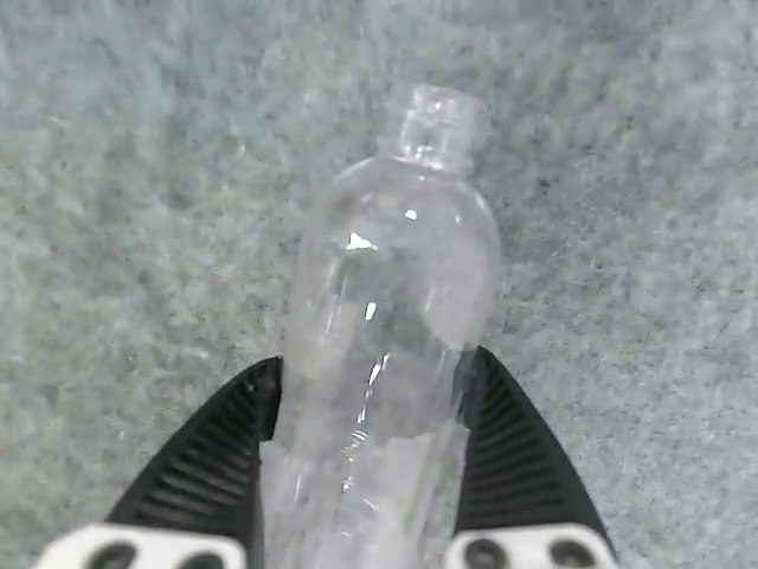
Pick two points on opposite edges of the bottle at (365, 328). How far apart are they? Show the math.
Actual span ≈ 4.8 cm
Endpoints: (290, 314), (473, 348)
Span in the image = √((473 - 290)² + (348 - 314)²) = 186 px
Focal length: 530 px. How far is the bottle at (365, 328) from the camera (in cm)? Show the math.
Depth = focal length · actual span / span in the image = 530 · 4.8 / 186 = 13.7 cm
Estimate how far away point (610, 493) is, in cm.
16.6
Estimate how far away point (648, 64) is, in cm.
13.5
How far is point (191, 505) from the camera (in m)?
0.08
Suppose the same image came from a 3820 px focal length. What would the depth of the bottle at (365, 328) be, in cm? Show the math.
Depth = focal length · actual span / span in the image = 3820 · 4.8 / 186 = 98.6 cm
